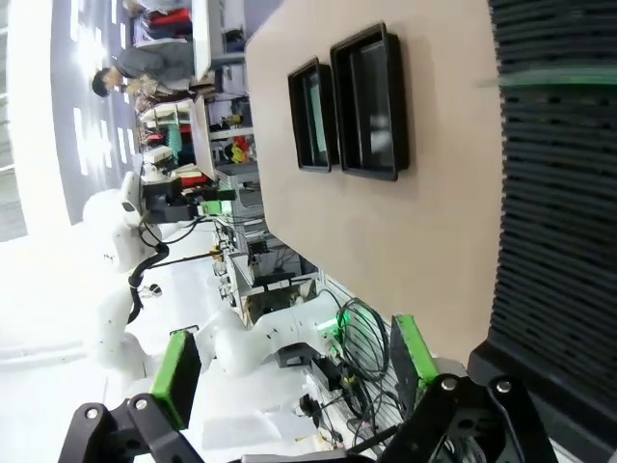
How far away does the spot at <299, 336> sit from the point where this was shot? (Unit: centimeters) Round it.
101 cm
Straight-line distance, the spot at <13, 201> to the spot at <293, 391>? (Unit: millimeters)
3857 mm
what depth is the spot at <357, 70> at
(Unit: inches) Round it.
18 in
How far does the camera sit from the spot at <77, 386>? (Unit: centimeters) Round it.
318 cm
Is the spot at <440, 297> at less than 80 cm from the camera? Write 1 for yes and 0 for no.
1
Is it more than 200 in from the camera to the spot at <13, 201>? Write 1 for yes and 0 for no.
0
